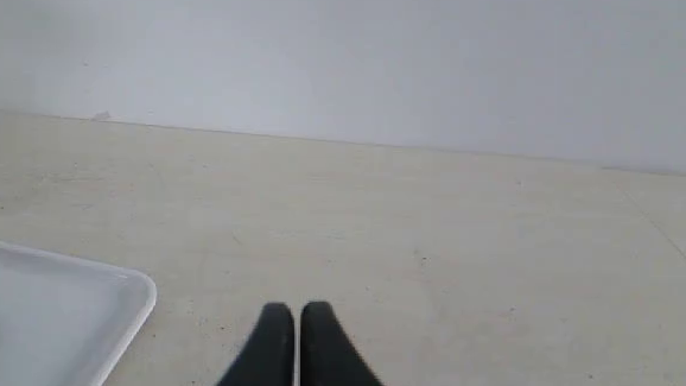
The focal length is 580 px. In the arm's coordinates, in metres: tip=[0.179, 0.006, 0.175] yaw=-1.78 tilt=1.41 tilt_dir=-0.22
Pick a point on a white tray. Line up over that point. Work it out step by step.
White tray: pixel (61, 316)
Where the gripper would land: below the picture
Offset right in the picture ≈ -0.142 m
Offset up in the picture ≈ 0.204 m
Picture right, in the arm's axes = (cos(yaw), sin(yaw)) = (cos(-1.78), sin(-1.78)) = (-0.208, -0.978)
Picture up, in the arm's axes = (-sin(yaw), cos(yaw)) = (0.978, -0.208)
Move = offset right × picture right + offset up × picture up = -0.142 × (-0.208, -0.978) + 0.204 × (0.978, -0.208) = (0.229, 0.096) m
Target = tip + move = (0.179, 0.006) + (0.229, 0.096) = (0.408, 0.102) m
Distance to move = √(0.229² + 0.096²) = 0.248 m
Lined up before moving (within 0.02 m)? 0.248 ≥ 0.02, so no
